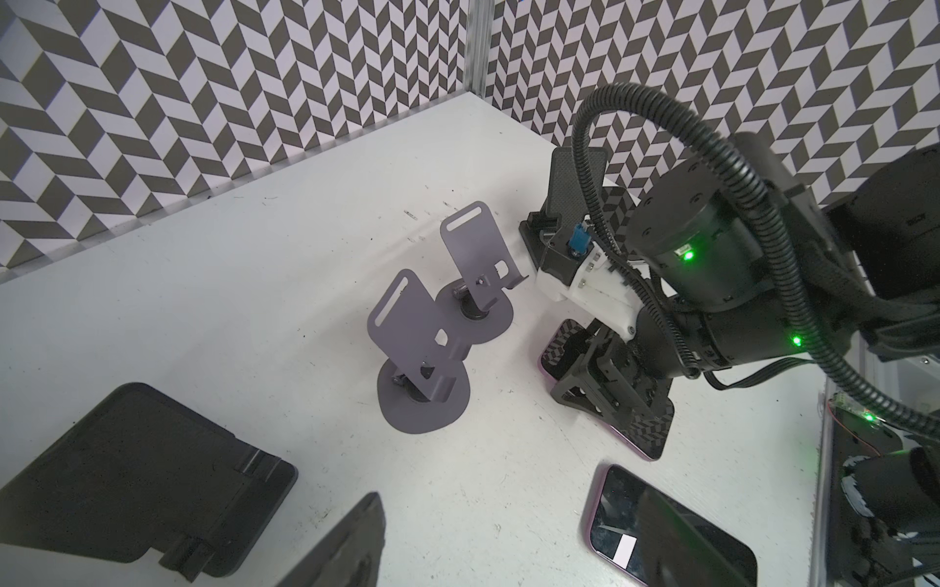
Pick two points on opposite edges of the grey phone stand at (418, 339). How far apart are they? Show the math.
Physical size ≈ 13.9 cm
Opposite edges: (407, 269), (433, 430)
Apparent size = √((433 - 407)² + (430 - 269)²) = 163 px
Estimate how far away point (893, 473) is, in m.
0.301
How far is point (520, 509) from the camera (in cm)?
27.3
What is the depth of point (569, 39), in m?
0.528
